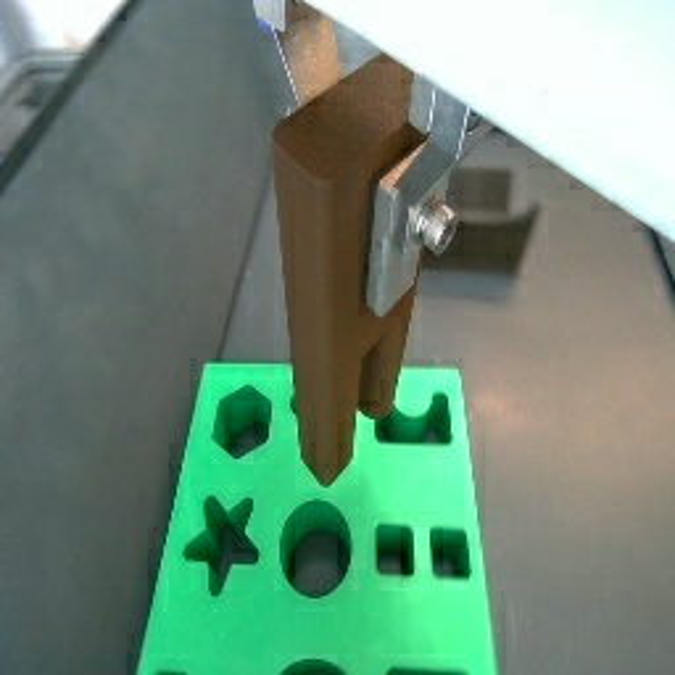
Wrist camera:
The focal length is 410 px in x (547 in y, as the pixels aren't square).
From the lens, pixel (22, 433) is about 0.291 meters away.
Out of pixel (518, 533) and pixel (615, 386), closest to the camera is pixel (518, 533).
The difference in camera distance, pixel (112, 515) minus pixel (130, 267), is -0.067 meters.
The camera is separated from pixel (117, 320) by 0.363 meters.
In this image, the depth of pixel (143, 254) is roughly 0.400 meters.
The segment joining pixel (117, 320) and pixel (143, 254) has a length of 0.062 meters.
